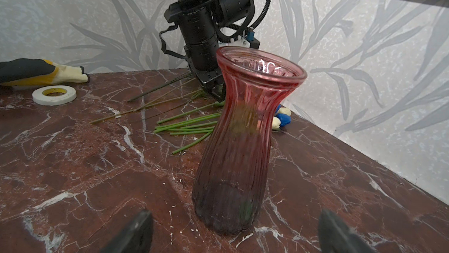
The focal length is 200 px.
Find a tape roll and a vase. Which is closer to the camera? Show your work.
Tape roll: pixel (40, 96), depth ~ 42.5 cm
Vase: pixel (261, 76), depth ~ 17.7 cm
Depths: 17.7 < 42.5
Answer: vase
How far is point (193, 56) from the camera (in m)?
0.36
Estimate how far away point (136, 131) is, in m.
0.41
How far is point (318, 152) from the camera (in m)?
0.49
